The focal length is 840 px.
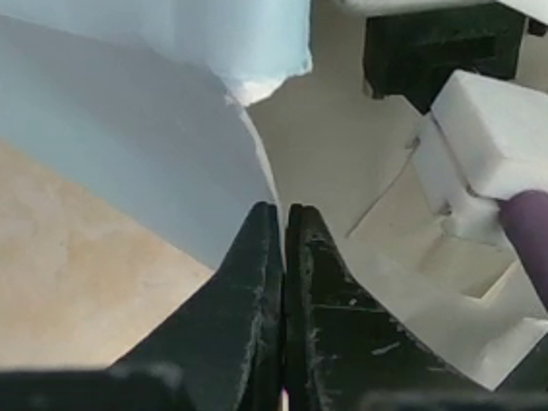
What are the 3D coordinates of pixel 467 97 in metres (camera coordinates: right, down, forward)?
(0.027, -0.015, 0.114)

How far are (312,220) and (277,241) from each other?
0.013 m

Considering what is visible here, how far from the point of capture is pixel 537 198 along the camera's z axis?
0.110 m

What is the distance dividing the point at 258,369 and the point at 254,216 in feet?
0.188

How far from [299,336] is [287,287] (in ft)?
0.057

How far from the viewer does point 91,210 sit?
0.352 m

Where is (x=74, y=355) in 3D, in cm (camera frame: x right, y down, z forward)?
(-8.1, 6.0, 34.9)

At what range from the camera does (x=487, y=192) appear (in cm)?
11.0

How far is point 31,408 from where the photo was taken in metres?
0.034

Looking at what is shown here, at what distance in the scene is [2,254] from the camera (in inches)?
13.50

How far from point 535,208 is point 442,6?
31 mm

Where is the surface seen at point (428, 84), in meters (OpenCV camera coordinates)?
(0.023, -0.018, 0.124)

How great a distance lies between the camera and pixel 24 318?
1.131ft

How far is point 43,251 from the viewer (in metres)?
0.347

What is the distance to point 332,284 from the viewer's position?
10.6 centimetres

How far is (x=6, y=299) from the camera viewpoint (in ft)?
1.125
